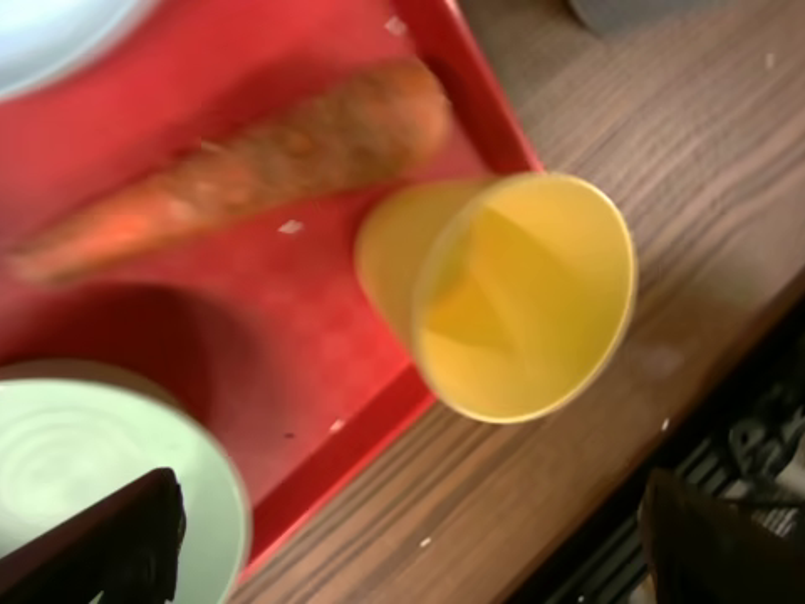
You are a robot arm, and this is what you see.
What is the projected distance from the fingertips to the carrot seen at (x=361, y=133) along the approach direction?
0.109 meters
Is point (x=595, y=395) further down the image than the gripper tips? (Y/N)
N
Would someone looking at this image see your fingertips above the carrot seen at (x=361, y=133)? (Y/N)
N
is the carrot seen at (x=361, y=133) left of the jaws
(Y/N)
Y
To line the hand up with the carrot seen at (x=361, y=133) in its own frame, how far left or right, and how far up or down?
left 0.017 meters; up 0.045 meters
